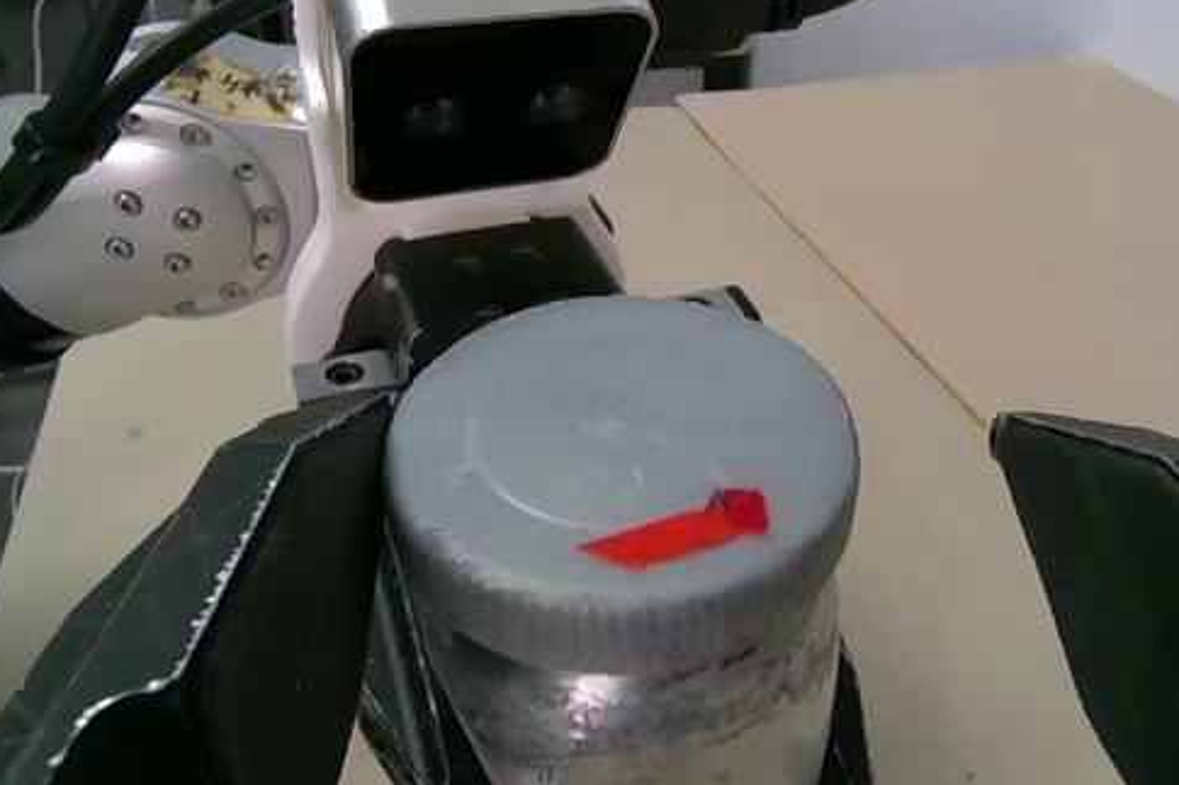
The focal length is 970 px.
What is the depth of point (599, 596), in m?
0.077
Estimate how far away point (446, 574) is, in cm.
8.2
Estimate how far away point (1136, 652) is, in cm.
7.9
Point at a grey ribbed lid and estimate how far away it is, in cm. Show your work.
Position in the image: (625, 462)
Edge pixels: (390, 484), (856, 484)
Apparent span = 856 − 390 = 466 px
Physical span ≈ 4.3 cm
Depth = focal length × physical span ÷ apparent span = 970 × 4.3 ÷ 466 = 9.0 cm
